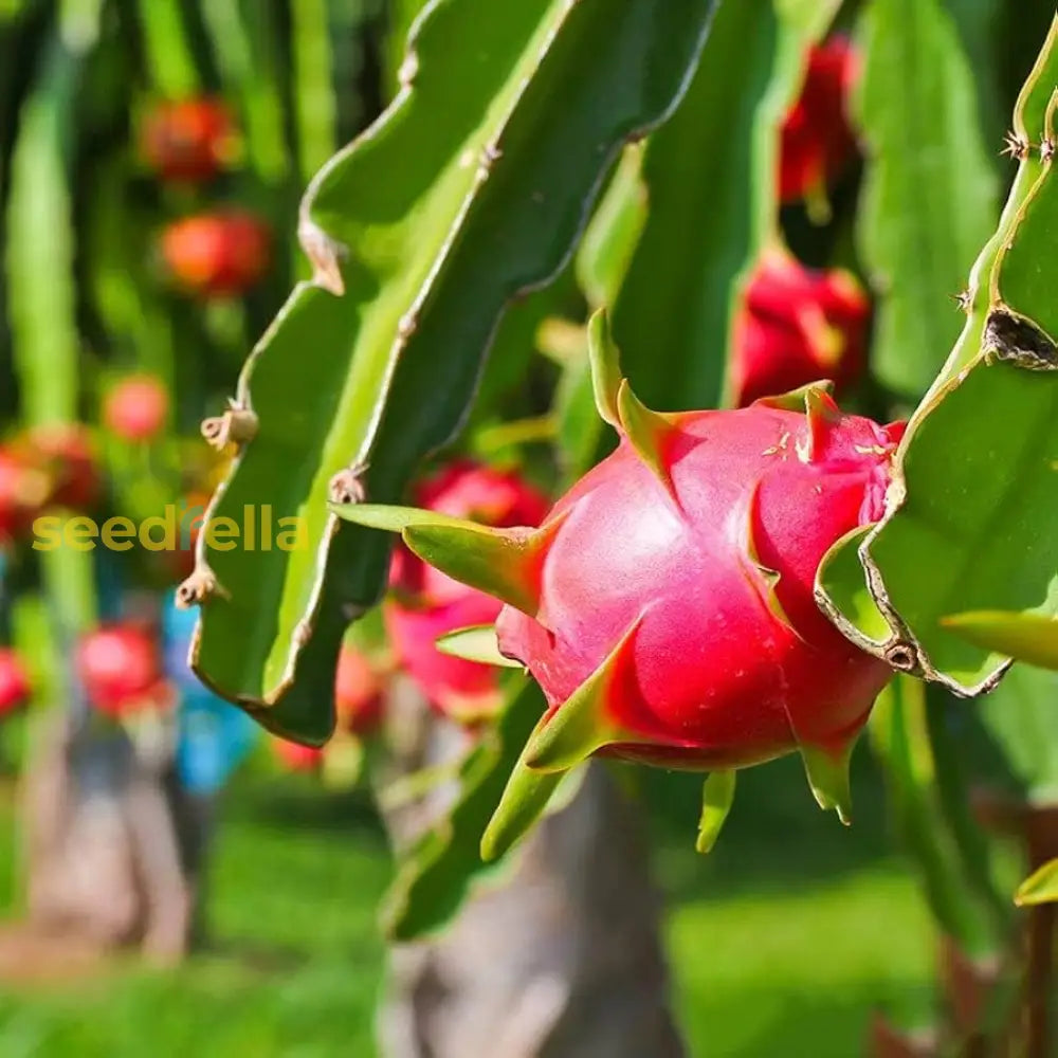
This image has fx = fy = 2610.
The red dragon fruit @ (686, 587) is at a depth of 64.0 centimetres.
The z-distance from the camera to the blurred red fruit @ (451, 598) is 97.9 centimetres.
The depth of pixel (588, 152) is 84.5 centimetres.
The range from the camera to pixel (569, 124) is 84.6 centimetres.
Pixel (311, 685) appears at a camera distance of 79.9 centimetres.
